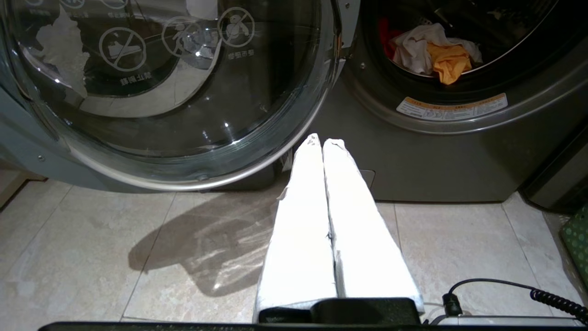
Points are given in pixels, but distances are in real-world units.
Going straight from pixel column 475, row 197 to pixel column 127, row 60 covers 91.5 cm.
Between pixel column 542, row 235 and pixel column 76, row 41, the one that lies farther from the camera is pixel column 542, row 235.
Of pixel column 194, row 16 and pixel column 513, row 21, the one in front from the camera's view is pixel column 194, row 16.
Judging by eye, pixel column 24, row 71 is 32.8 cm from the camera.
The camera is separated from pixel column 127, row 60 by 37.3 cm.
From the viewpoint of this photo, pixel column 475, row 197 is 86.8 cm away.
